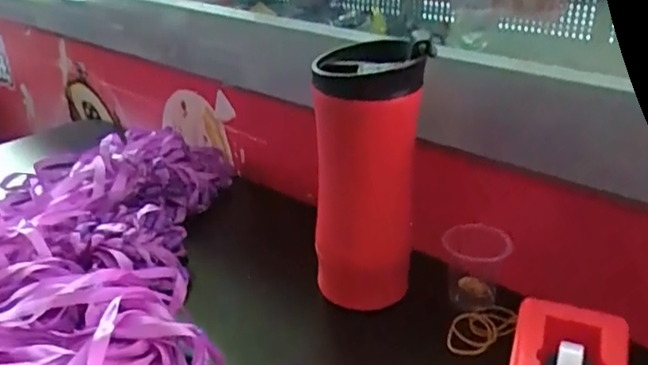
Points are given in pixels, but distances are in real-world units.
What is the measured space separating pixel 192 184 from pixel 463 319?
0.982ft

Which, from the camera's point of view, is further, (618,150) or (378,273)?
(618,150)

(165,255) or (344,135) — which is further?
(165,255)

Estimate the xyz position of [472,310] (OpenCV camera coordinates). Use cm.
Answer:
(11.3, 9.8, 45.7)

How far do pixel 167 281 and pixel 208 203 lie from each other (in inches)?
6.50

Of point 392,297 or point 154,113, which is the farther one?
point 154,113

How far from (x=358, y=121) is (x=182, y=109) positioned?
1.323 feet

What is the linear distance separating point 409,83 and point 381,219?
98 millimetres

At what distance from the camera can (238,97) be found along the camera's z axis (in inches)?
25.25

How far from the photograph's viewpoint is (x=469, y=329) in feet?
1.460

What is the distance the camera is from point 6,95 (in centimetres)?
115.7

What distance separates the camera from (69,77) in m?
0.900

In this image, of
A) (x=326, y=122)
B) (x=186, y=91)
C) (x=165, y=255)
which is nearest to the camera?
(x=326, y=122)

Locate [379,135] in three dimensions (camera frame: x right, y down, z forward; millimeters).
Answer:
(37, -31, 398)

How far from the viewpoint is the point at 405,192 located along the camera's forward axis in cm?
43.0

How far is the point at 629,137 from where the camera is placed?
1.733ft

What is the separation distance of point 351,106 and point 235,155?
0.331 m

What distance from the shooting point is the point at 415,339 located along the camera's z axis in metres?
0.539

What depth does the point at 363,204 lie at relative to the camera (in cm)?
41.9

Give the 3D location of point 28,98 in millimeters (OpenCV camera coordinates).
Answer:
(-546, -155, 1109)

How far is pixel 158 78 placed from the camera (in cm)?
74.6

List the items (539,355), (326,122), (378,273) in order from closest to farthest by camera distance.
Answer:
(539,355) → (326,122) → (378,273)

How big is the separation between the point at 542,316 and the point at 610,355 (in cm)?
4.0
